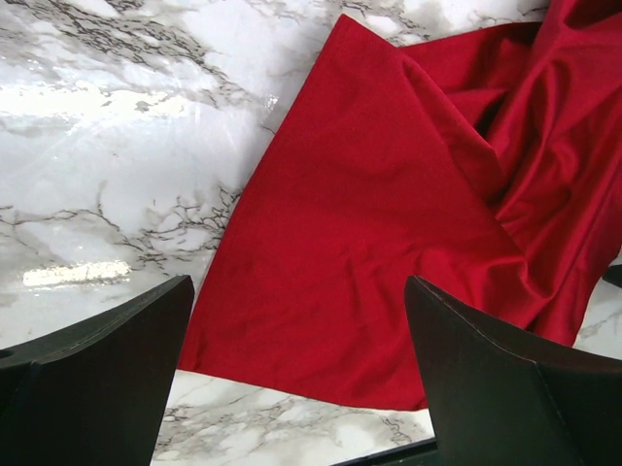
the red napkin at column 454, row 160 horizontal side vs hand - right
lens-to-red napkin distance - 0.25 m
